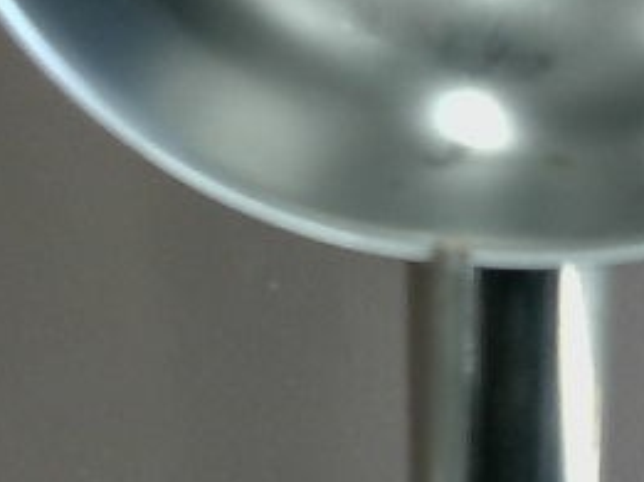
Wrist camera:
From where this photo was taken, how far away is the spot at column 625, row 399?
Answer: 0.231 m from the camera.
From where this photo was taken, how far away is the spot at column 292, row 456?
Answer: 0.234 m from the camera.
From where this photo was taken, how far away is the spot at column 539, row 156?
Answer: 0.128 m from the camera.
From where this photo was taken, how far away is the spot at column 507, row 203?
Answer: 0.119 m from the camera.
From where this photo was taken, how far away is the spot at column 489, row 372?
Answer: 0.110 m from the camera.
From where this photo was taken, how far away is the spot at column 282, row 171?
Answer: 0.122 m from the camera.
